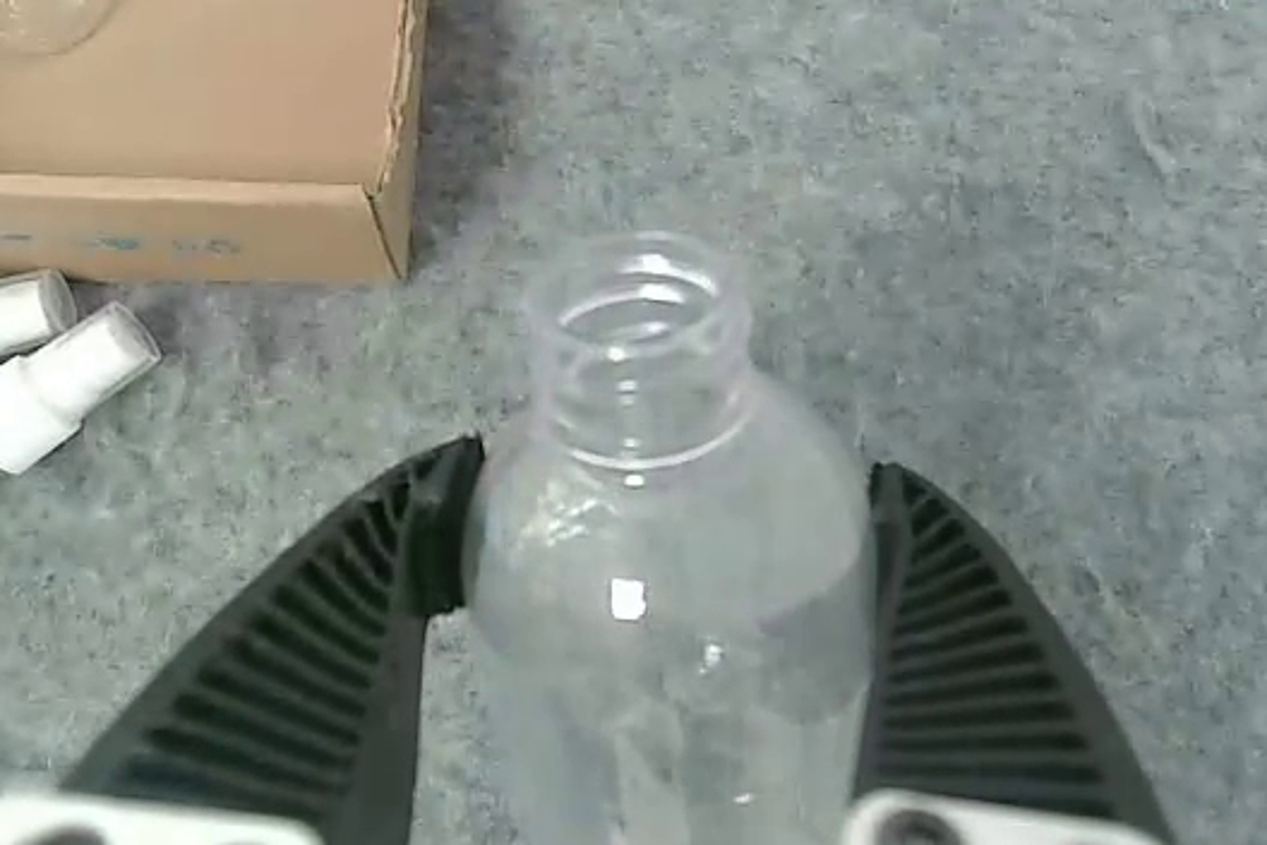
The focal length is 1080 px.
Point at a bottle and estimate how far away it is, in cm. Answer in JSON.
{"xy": [668, 558], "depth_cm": 11.2}
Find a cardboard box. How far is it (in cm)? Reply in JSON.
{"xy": [229, 133], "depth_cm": 29.8}
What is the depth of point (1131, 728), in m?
0.247
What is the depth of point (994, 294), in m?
0.290
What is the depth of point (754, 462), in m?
0.116
